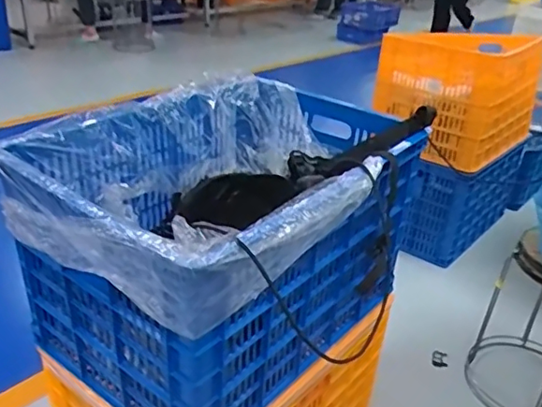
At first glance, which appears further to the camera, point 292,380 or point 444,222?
point 444,222

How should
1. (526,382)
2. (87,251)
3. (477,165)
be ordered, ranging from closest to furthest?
(87,251) < (526,382) < (477,165)

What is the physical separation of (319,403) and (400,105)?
1.151 meters

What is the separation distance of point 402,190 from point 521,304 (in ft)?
2.696

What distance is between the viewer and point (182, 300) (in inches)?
26.54

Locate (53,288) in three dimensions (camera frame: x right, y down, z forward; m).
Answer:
(-0.377, 0.149, 0.975)

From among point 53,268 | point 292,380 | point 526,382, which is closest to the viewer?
point 53,268

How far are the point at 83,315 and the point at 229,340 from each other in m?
0.272

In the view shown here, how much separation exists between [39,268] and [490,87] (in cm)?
141.5

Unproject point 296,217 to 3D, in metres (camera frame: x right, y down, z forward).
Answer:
(0.035, 0.020, 0.768)

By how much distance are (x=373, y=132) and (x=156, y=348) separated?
2.222 ft

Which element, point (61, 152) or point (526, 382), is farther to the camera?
point (526, 382)

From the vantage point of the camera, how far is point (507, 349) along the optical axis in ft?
5.291

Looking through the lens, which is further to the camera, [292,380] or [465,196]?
[465,196]

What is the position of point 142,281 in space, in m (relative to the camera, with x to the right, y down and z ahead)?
(-0.169, 0.103, 0.736)

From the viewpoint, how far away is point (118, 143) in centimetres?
104.0

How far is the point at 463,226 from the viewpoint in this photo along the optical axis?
2.093m

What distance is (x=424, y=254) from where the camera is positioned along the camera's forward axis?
6.904ft

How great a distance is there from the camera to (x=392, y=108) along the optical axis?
1.959m

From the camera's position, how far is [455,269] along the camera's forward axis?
2.669 metres

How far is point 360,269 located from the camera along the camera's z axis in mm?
1086

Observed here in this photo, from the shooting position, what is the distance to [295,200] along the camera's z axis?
78.3 centimetres

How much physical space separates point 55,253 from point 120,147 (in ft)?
1.072
